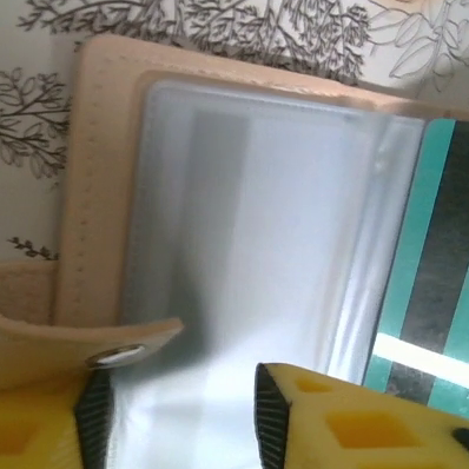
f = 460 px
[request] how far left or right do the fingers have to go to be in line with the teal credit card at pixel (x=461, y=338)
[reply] 7.1 centimetres to the right
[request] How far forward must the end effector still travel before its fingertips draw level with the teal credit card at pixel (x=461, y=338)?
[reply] 2.1 centimetres
